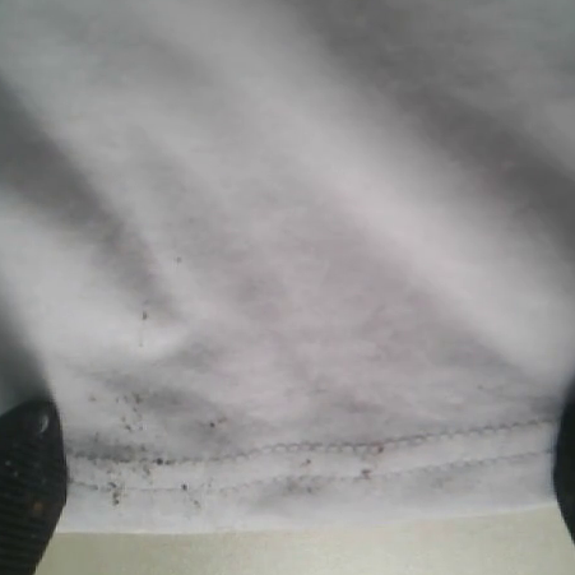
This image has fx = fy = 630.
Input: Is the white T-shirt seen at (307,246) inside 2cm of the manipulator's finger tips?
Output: No
